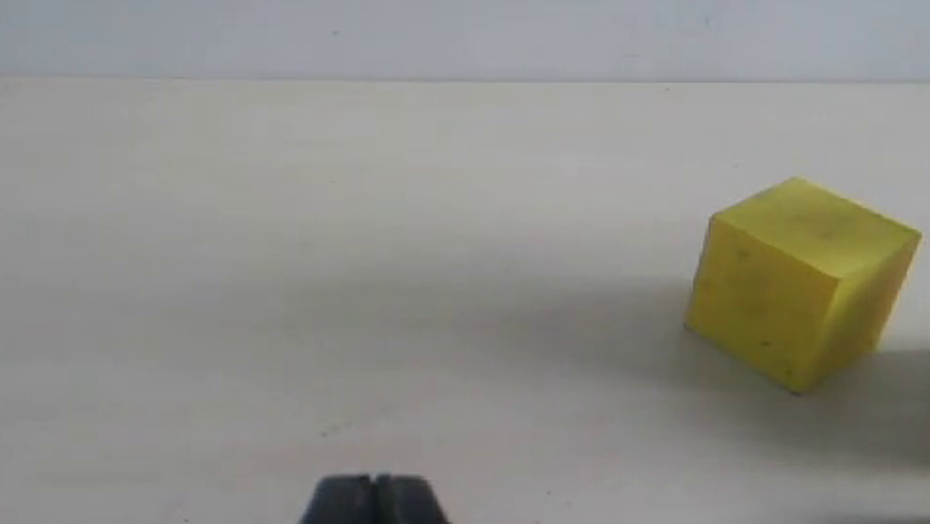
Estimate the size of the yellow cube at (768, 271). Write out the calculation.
Physical span ≈ 8.5 cm
Edge pixels: (704, 242), (885, 324)
Span in pixels = √((885 − 704)² + (324 − 242)²) = 199 px
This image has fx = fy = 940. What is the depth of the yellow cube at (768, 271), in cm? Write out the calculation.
Distance from the camera = focal length × physical span / span in pixels = 940 × 8.5 / 199 = 40.2 cm
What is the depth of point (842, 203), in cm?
41.1
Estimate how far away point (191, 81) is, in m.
0.660
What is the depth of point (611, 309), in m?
0.448
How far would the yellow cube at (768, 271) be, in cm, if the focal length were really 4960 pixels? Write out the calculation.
Distance from the camera = focal length × physical span / span in pixels = 4960 × 8.5 / 199 = 211.9 cm
